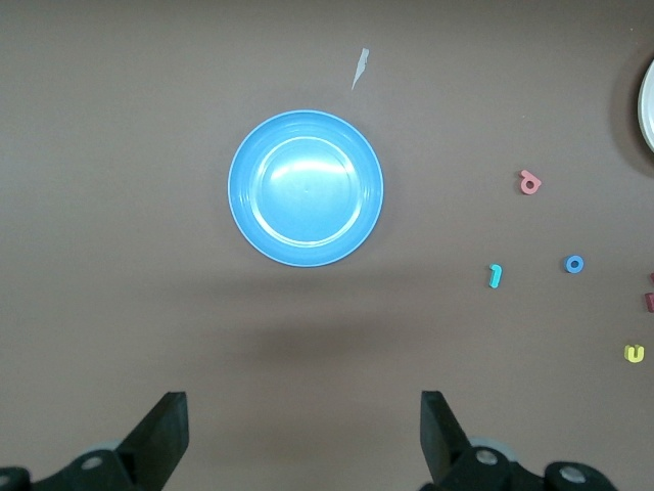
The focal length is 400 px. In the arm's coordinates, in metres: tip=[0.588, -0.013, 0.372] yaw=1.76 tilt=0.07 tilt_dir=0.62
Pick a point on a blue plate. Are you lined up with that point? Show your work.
Blue plate: pixel (305, 184)
Going straight down, the gripper lands at: (314, 256)
Error right in the picture ≈ -0.010 m
Error up in the picture ≈ 0.095 m
Picture right, in the arm's axes = (cos(yaw), sin(yaw)) = (cos(1.76), sin(1.76)) = (-0.188, 0.982)
Picture up, in the arm's axes = (-sin(yaw), cos(yaw)) = (-0.982, -0.188)
Move = error right · picture right + error up · picture up = -0.010 · (-0.188, 0.982) + 0.095 · (-0.982, -0.188) = (-0.091, -0.028) m
Goal = tip + move = (0.588, -0.013) + (-0.091, -0.028) = (0.497, -0.041) m
Distance to move = √((-0.091)² + (-0.028)²) = 0.095 m
Lined up (within 0.02 m)? 0.095 ≥ 0.02, so no
